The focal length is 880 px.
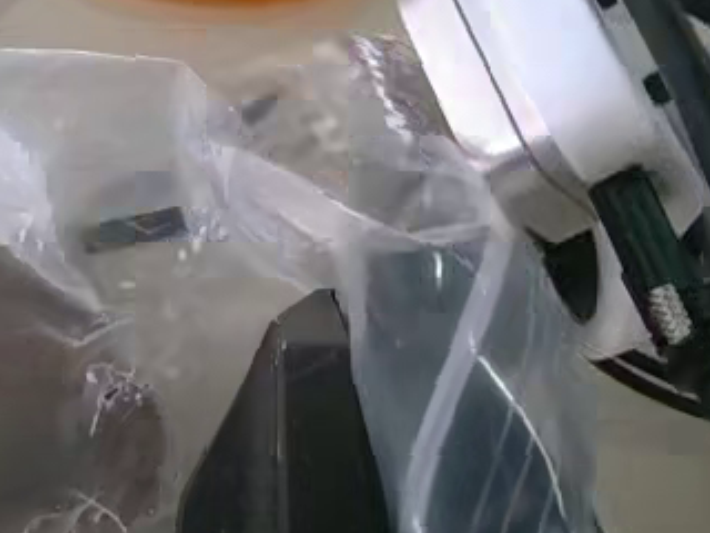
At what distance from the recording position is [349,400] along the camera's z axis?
68mm

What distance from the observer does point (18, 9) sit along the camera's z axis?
1.432ft

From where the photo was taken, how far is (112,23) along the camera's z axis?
44.5 centimetres

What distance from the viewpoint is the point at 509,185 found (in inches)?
4.43

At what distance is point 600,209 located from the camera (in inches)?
4.62

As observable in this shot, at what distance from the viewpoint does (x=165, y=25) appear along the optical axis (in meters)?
0.45

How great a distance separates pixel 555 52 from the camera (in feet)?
0.38
